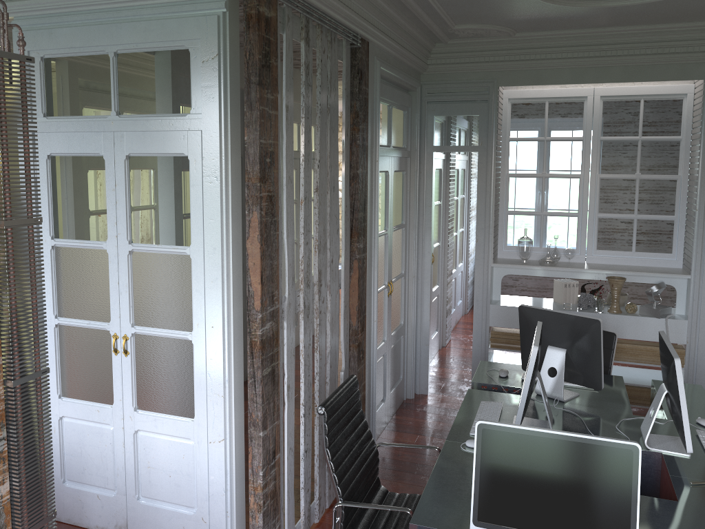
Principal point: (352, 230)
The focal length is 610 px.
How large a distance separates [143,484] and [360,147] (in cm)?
224

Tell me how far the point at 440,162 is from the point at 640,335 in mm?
2550

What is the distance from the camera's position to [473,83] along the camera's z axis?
4.99 meters

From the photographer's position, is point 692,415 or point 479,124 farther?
point 479,124

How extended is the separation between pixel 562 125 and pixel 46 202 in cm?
397

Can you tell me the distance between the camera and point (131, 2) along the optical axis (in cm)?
294

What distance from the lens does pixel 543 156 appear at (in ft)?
17.1

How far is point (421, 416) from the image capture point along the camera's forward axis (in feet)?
16.2

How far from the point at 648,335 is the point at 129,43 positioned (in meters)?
4.21

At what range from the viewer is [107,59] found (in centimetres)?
305

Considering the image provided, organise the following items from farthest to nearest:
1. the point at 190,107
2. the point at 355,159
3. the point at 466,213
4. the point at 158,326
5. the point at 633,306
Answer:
1. the point at 466,213
2. the point at 633,306
3. the point at 355,159
4. the point at 158,326
5. the point at 190,107

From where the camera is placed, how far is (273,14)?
2.57 metres

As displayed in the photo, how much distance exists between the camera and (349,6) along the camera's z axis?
3.23 meters

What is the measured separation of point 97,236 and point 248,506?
181 centimetres

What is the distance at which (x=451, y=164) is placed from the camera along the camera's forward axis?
6.69 m

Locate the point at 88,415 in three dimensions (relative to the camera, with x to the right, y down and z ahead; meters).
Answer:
(-1.43, 1.00, 3.30)

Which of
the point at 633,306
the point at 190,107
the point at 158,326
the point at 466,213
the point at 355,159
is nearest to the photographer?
the point at 190,107

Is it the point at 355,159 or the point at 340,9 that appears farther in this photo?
the point at 355,159

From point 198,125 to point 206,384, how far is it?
1.28 metres

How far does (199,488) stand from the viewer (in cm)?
311

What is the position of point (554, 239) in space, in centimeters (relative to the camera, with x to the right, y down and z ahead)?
(174, 8, 526)

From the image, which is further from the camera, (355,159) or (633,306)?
(633,306)

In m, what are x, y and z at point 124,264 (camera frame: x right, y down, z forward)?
(-1.17, 0.17, 3.12)
